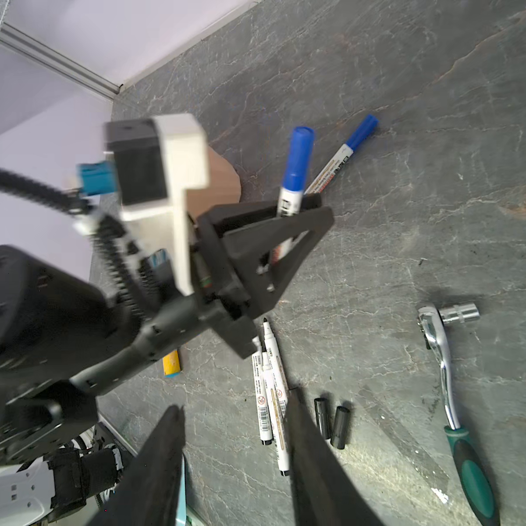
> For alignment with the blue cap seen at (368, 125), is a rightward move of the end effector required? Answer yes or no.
yes
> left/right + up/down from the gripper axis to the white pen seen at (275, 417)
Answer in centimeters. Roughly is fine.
right by 5 cm; down by 22 cm
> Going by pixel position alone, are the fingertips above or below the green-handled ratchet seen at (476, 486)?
above
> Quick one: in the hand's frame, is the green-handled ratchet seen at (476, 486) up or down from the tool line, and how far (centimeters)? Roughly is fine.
down by 14 cm
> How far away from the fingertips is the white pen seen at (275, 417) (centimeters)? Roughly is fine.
approx. 27 cm
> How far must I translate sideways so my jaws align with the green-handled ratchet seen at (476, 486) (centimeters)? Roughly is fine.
right by 17 cm
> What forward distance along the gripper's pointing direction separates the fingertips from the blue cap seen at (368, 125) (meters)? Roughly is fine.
approx. 0.26 m
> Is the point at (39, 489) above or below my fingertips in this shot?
below
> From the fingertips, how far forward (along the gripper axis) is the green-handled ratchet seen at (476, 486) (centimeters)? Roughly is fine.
approx. 5 cm
